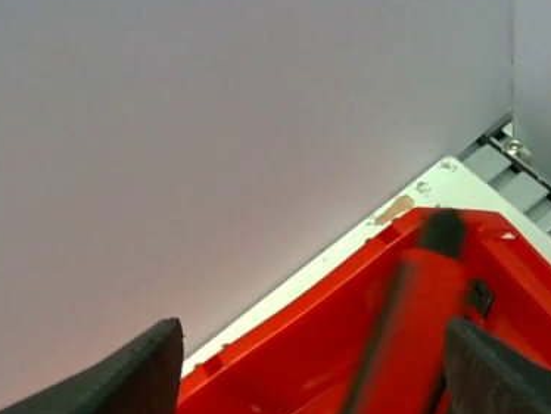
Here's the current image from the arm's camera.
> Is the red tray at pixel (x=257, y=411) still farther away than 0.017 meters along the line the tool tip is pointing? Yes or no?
Yes.
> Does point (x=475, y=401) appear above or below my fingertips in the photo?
Below.
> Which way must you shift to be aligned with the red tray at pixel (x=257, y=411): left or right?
Left.
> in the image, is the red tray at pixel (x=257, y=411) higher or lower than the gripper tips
Lower.
